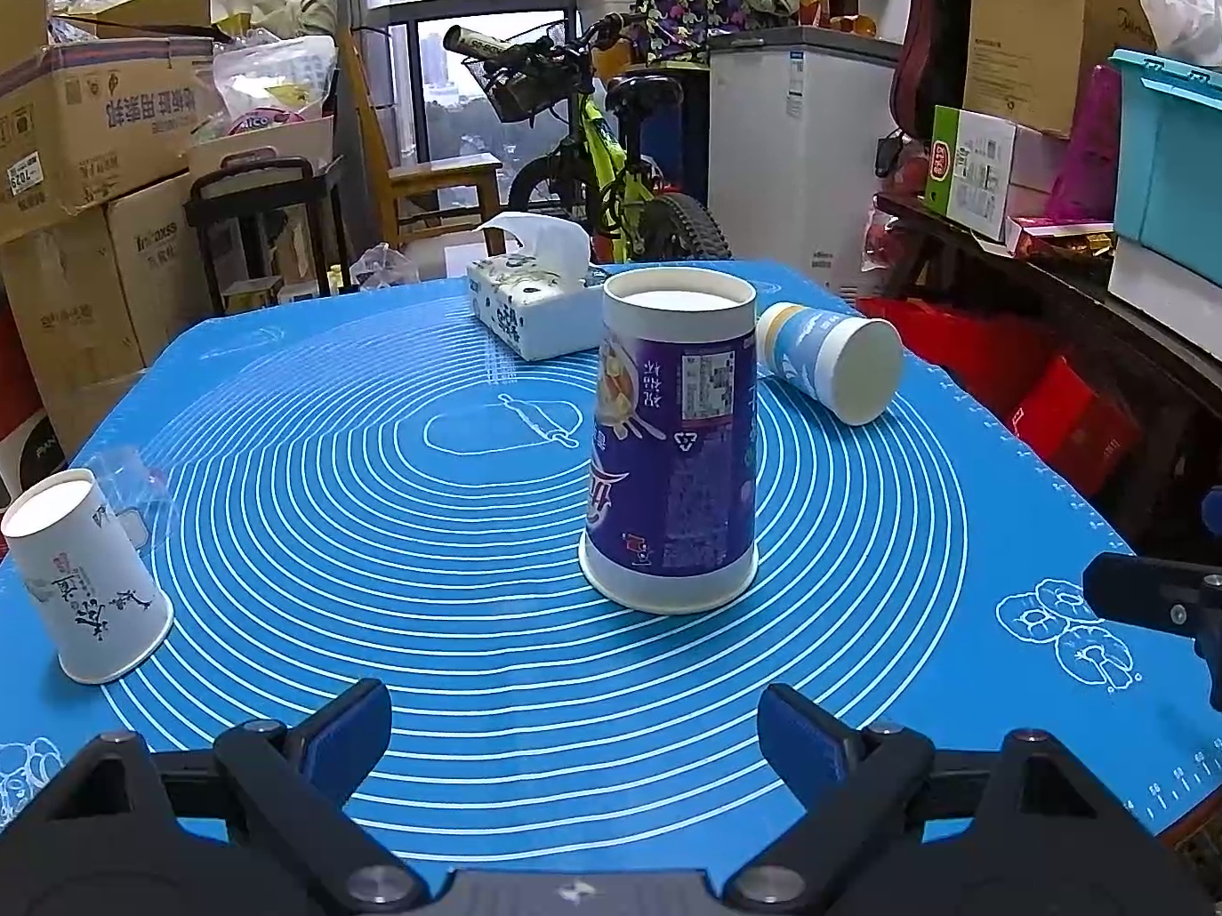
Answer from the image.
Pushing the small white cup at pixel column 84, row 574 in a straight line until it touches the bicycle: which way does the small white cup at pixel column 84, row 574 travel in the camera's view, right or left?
right

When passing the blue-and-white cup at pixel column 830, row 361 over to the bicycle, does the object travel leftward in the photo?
yes

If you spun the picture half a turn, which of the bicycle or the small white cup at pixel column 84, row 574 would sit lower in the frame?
the bicycle

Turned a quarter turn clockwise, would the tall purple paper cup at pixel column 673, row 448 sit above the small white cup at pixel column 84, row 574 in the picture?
no

